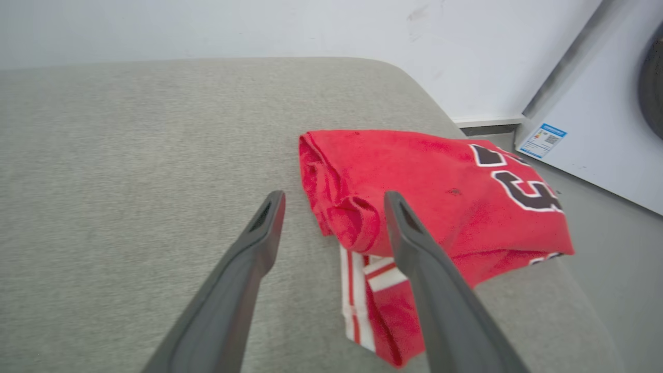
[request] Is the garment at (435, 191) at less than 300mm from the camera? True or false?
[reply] True
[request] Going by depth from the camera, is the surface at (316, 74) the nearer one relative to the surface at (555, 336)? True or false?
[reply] False
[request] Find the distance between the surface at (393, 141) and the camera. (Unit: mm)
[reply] Approximately 211mm.
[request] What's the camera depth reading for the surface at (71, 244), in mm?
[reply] 156mm or so.
